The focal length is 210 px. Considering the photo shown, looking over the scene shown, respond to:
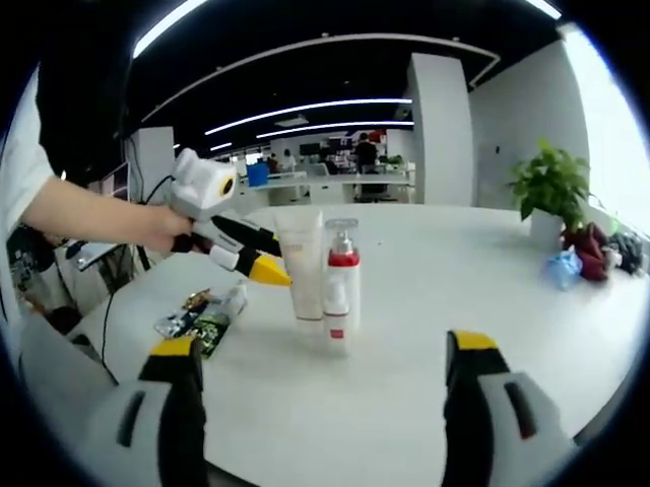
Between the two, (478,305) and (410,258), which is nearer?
(478,305)

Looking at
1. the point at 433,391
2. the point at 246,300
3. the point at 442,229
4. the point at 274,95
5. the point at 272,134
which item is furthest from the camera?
the point at 272,134

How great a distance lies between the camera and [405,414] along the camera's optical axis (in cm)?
15.6

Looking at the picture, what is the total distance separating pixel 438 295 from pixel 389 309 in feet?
0.341

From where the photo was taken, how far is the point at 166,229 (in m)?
0.204

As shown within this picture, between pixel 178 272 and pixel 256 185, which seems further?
pixel 256 185

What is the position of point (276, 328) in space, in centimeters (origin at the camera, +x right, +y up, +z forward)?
(-7.3, -13.6, 31.2)

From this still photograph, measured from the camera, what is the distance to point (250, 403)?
0.603 ft

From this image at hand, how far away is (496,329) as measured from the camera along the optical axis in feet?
0.756

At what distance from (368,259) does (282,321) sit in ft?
0.893

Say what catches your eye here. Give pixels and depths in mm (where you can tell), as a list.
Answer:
- clear bottle (342, 259)
- small bottle (335, 309): 218 mm
- tube (300, 269): 257 mm

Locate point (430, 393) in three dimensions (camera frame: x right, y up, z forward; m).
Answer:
(0.122, -0.172, 0.174)

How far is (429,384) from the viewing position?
0.611ft

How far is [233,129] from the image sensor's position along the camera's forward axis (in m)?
4.806

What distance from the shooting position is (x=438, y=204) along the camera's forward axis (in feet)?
7.946

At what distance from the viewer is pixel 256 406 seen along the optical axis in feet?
0.592

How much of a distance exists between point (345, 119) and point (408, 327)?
6095mm

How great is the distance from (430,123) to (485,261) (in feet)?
7.757
